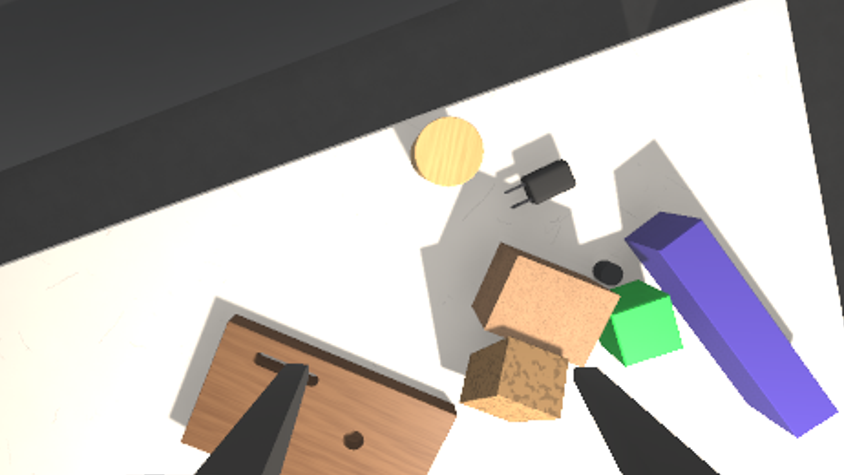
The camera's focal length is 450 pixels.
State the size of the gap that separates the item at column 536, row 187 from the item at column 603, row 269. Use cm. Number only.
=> 6.8
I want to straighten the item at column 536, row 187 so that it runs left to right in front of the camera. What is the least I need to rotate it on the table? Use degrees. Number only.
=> 25
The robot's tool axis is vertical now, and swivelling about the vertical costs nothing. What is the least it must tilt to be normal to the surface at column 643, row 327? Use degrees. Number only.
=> 0
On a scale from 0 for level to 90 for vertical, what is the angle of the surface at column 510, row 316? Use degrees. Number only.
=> 0
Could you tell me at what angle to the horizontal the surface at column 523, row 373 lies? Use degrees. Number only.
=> 36
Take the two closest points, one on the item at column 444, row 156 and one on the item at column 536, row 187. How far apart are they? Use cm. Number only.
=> 3.9
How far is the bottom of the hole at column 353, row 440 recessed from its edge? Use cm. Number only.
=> 1.1
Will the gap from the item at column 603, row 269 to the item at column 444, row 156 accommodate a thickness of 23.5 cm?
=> no
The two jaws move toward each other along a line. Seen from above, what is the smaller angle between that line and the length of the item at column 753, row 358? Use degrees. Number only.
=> 50
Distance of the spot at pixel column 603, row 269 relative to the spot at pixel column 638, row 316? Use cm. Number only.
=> 4.3
